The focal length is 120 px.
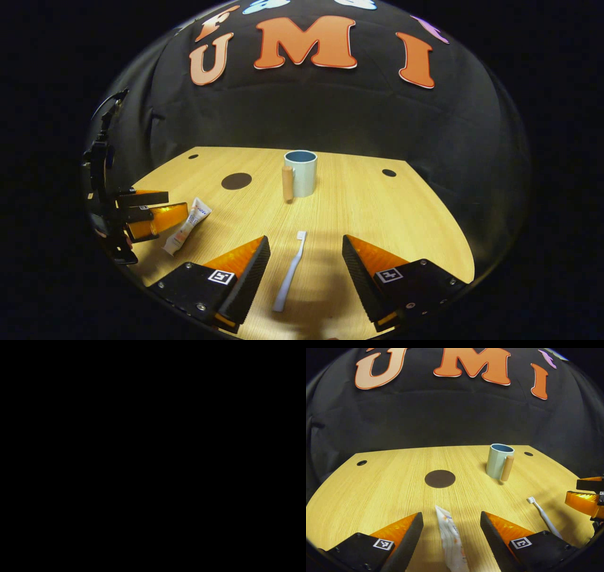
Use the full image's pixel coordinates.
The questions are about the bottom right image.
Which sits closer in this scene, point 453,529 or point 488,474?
point 453,529

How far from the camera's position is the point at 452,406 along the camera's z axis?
49.9 cm

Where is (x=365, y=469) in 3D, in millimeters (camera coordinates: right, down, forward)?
(-360, 40, 371)

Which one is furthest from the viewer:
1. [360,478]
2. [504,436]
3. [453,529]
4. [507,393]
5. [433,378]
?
[504,436]

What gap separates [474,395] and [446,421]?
0.205m

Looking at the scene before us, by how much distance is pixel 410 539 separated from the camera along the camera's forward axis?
8.3cm

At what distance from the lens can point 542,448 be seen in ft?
2.372

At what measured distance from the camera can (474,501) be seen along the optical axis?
0.892ft

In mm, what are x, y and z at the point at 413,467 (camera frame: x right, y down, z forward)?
(-153, 29, 411)

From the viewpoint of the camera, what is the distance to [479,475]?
37.7 centimetres

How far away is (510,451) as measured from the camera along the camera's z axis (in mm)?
339

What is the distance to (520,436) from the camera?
0.643m

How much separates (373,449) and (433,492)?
51.3 cm

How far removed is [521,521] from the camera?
0.204 meters

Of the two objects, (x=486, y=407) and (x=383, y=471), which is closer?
(x=383, y=471)

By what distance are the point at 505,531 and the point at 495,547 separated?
2.2 centimetres

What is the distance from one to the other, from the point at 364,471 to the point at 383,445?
239 millimetres
